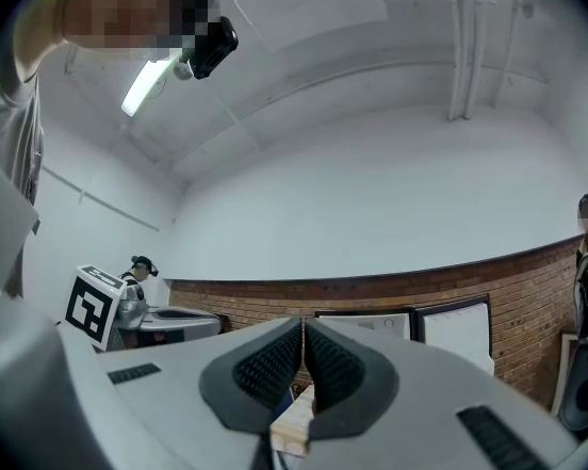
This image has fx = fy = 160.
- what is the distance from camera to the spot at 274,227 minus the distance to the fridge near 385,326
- Approximately 0.7 metres
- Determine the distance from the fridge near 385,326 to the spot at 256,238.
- Approximately 1.1 metres
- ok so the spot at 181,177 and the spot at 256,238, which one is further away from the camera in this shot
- The spot at 181,177
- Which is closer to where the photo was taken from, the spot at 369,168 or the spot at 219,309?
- The spot at 369,168
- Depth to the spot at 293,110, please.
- Approximately 1.5 metres
